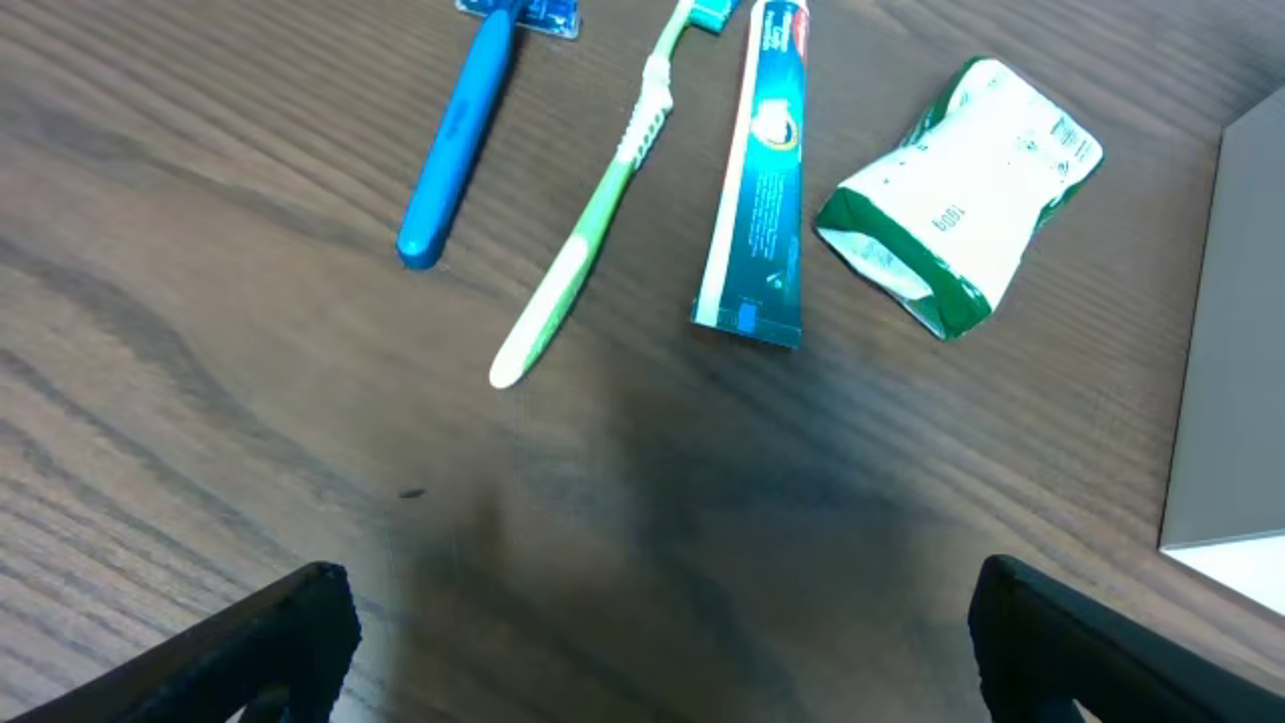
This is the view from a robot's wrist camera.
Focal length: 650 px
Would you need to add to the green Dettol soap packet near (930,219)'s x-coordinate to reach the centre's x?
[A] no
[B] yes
[A] no
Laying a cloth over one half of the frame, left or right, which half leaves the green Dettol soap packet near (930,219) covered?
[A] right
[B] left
[A] right
